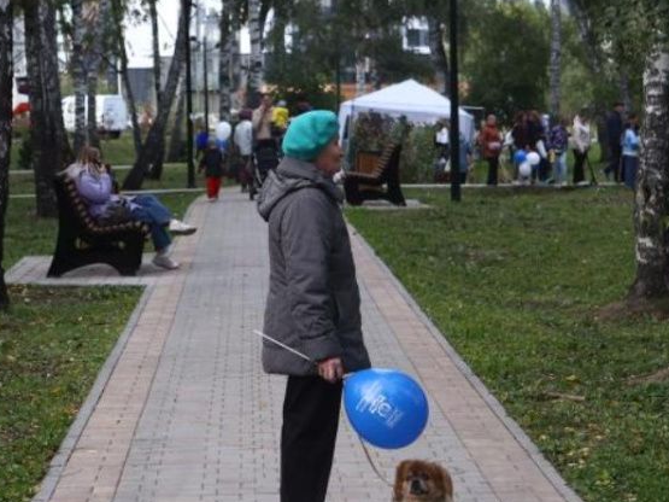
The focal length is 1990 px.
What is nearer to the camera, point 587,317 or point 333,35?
point 587,317

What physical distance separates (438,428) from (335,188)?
3.24 m

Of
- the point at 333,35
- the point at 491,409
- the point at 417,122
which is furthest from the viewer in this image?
the point at 333,35

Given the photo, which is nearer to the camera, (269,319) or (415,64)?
(269,319)

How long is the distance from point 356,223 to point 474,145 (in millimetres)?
18263

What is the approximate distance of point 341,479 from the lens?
9192 mm

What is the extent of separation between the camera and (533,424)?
11.0 m

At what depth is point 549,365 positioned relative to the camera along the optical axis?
44.0 feet

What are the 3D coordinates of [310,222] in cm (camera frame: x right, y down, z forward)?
(-9, -11, 744)

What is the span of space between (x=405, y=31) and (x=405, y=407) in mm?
68579

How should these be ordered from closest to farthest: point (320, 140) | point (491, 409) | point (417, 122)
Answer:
point (320, 140) < point (491, 409) < point (417, 122)

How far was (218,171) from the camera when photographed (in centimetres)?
3386

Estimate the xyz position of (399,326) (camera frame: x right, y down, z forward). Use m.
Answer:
(0.51, 0.59, 15.46)

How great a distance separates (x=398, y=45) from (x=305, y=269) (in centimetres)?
6845

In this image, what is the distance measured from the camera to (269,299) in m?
7.64

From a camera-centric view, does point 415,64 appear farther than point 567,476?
Yes

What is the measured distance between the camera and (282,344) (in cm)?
747

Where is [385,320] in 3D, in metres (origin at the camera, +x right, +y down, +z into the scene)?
(0.40, 0.55, 15.90)

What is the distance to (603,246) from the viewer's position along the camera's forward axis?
2413 centimetres

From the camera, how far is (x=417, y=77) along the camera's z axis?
3108 inches

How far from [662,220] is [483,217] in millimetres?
13443

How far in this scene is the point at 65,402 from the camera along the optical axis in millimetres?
11790

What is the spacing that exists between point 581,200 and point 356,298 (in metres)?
27.2
